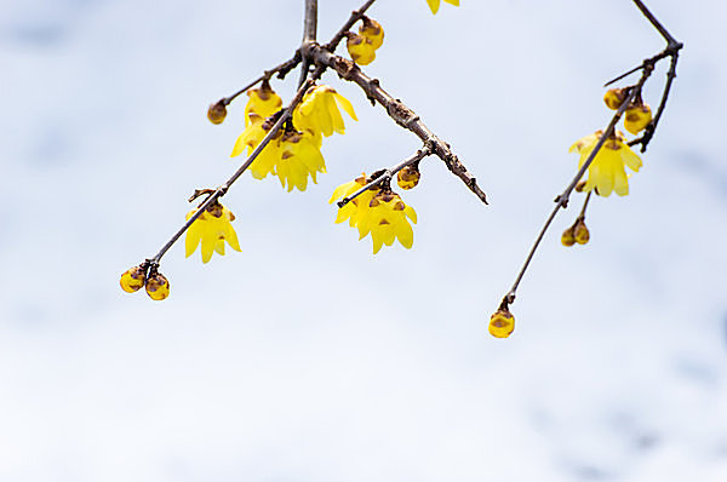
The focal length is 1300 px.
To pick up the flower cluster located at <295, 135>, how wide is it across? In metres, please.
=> 0.044
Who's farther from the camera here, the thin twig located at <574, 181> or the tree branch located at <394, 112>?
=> tree branch
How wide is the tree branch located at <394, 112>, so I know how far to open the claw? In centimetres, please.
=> 0.6
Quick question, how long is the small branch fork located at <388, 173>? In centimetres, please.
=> 4.3
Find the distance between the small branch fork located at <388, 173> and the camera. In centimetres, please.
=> 51.1
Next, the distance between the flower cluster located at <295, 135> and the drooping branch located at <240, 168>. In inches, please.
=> 1.5
